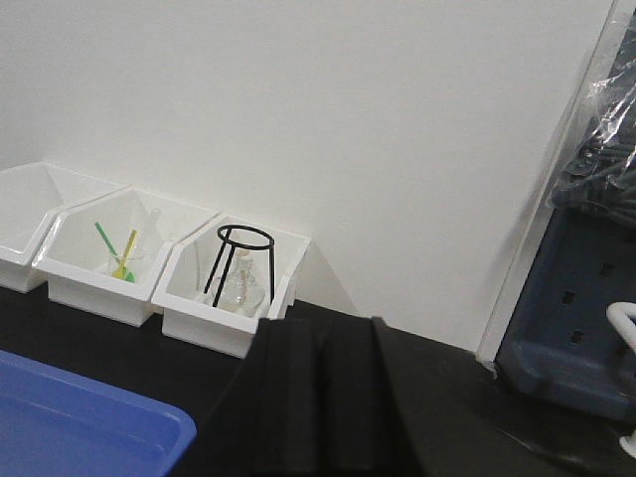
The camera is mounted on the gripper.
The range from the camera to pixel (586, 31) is 27 inches.
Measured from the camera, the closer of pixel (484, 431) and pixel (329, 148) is pixel (484, 431).
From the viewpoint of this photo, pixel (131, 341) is 24 inches away.
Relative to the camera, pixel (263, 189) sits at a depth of 31 inches.
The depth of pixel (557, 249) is 28 inches.
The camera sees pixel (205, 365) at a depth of 24 inches.
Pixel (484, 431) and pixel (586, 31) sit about 30 inches from each other.
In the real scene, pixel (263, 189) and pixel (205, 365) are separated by 12 inches, point to point.
